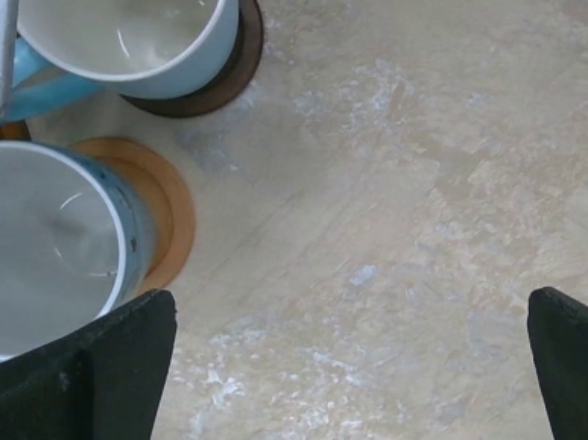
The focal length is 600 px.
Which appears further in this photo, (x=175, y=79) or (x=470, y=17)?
(x=470, y=17)

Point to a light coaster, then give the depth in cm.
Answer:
(163,211), 33.2 cm

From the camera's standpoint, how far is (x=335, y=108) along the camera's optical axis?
1.094ft

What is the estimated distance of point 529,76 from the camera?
0.33 m

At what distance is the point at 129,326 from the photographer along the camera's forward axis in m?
0.12

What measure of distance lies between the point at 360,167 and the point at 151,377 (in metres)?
0.22

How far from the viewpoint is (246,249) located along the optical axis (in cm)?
33.7

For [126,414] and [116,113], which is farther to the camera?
[116,113]

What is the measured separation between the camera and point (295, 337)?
33.9cm

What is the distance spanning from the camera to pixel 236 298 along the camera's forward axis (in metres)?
0.34

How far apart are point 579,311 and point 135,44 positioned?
276mm

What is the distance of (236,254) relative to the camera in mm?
337

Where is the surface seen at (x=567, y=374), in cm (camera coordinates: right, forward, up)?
(5.6, 11.7, -3.2)

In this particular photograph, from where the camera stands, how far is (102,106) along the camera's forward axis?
0.33m

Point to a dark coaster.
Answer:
[237,61]

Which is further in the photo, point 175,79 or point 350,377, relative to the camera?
point 350,377

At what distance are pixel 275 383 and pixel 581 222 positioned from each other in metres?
0.20

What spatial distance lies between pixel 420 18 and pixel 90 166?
0.655ft

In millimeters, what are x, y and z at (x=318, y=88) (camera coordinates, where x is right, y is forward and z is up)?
(14, 333, 73)
